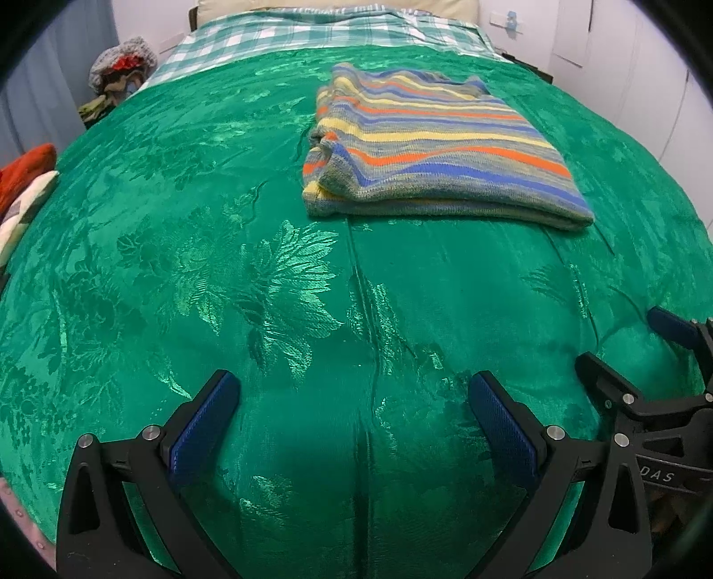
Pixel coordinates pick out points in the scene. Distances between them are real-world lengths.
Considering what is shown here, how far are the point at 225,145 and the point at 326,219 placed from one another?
0.478ft

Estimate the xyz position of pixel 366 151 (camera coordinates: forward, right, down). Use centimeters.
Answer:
(15.2, 0.9, -8.8)

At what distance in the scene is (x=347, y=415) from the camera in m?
0.087

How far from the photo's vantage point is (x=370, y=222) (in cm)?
13.7

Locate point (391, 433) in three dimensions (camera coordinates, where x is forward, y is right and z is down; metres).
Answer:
(0.084, 0.013, 0.047)

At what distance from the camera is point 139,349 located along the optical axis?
0.322 feet

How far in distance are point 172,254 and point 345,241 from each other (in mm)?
98

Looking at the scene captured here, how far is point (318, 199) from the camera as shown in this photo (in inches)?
5.35

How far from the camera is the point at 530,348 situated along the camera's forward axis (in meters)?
0.098

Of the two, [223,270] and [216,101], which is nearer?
[223,270]

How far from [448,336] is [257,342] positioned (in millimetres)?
75

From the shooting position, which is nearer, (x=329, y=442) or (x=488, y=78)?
(x=329, y=442)

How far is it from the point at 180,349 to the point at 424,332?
0.336 ft

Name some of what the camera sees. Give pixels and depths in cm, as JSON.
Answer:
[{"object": "green bedspread", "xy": [178, 267], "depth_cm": 12.4}, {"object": "folded striped sweater", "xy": [436, 147], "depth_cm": 15.1}]

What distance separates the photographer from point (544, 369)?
0.303 ft

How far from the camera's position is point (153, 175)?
0.602 ft

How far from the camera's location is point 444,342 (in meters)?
0.102

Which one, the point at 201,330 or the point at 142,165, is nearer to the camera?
the point at 201,330
